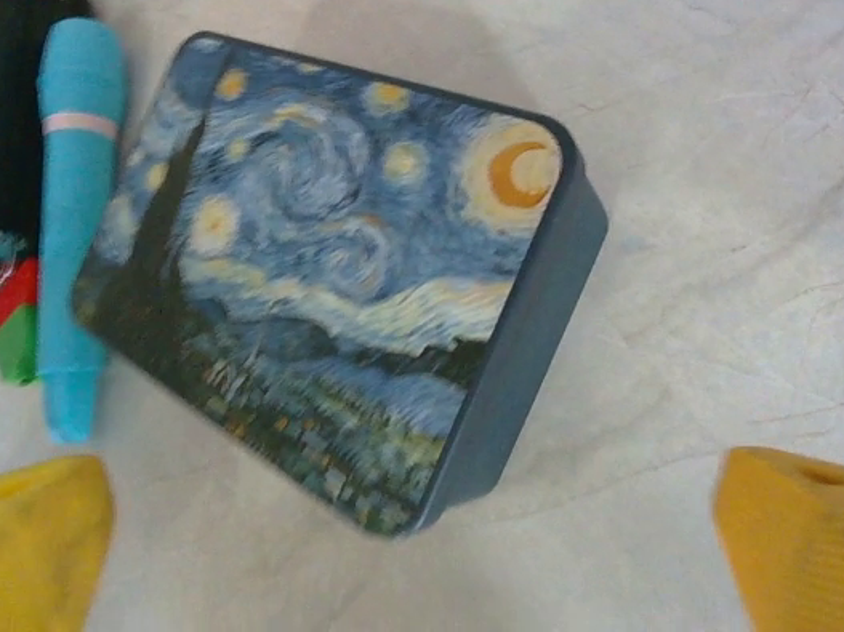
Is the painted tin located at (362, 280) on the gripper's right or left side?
left

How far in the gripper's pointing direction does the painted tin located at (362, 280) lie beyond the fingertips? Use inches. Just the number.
4.0

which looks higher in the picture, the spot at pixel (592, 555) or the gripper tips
the gripper tips

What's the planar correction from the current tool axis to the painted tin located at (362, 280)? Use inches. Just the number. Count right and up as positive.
(-0.6, -0.8)

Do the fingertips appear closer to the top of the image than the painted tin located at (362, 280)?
no

